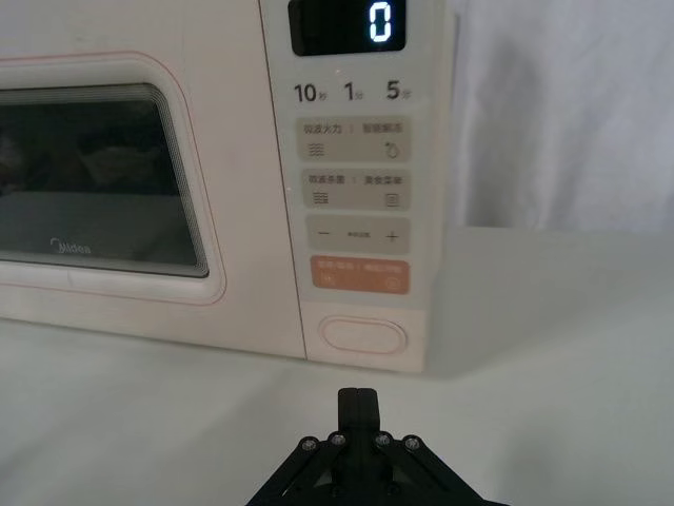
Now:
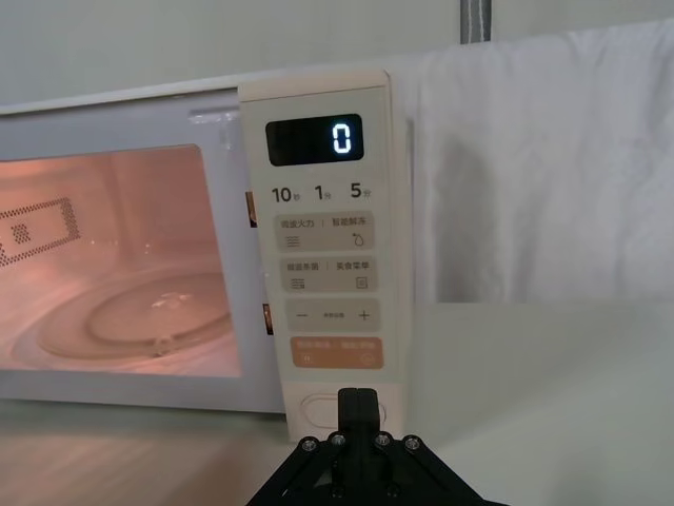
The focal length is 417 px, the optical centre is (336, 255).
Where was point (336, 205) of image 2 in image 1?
[368, 107]
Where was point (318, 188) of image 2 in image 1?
[349, 85]
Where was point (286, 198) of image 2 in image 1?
[311, 98]
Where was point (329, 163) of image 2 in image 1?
[362, 55]
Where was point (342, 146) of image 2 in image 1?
[380, 32]
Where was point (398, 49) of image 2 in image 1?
out of view
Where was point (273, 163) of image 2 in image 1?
[296, 53]
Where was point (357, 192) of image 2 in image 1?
[394, 92]
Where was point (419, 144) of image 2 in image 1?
[464, 47]
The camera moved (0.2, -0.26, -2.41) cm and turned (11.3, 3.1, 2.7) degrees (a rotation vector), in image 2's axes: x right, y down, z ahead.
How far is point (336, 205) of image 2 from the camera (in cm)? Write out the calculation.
In image 1: (368, 107)
Lens distortion: small
With the camera's turn undone = (368, 107) rotated by (-11.3, -3.1, -2.7) degrees = (340, 194)
Parallax in y = 194 - 205 = -11 px
Pixels from centre = 194 - 255 = -61 px
Depth = (focal length * move down - pixels from centre * move ahead) / parallax = (417 * (-0.26) - (-61) * (-2.41)) / (-11) = (-108.42 - 147.01) / (-11) = -255.43 / (-11) = 23.2 cm
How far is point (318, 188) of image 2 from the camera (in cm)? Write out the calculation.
In image 1: (349, 85)
Lens distortion: small
With the camera's turn undone = (349, 85) rotated by (-11.3, -3.1, -2.7) degrees = (321, 175)
Parallax in y = 175 - 188 = -13 px
Pixels from centre = 175 - 255 = -80 px
Depth = (focal length * move down - pixels from centre * move ahead) / parallax = (417 * (-0.26) - (-80) * (-2.41)) / (-13) = (-108.42 - 192.8) / (-13) = -301.22 / (-13) = 23.2 cm
